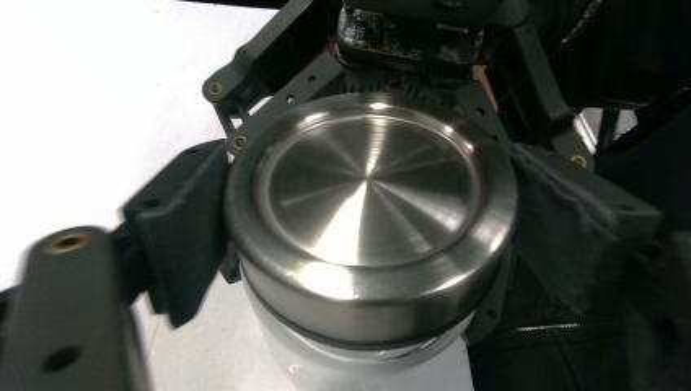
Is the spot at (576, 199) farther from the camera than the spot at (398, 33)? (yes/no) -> no
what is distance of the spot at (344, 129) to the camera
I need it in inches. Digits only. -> 3.8
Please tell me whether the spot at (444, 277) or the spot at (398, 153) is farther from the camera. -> spot at (398, 153)
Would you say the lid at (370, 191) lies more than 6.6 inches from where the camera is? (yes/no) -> no
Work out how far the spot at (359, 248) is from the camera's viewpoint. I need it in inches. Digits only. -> 2.9
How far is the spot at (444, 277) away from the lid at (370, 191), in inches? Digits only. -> 1.0
